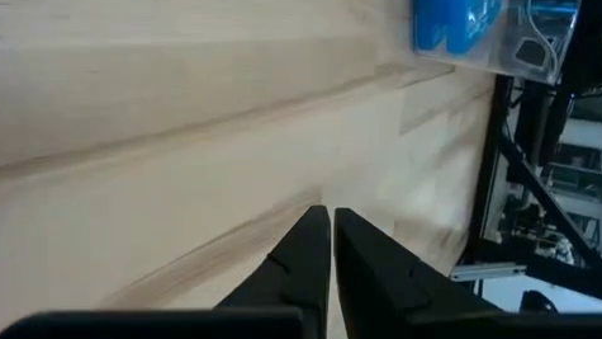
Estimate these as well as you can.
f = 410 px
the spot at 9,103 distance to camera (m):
0.10
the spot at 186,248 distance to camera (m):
0.16
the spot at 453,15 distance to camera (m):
0.27
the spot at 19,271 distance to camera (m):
0.11
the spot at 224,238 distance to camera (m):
0.17
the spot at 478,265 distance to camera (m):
0.58
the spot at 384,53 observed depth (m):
0.25
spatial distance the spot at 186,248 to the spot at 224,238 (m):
0.02
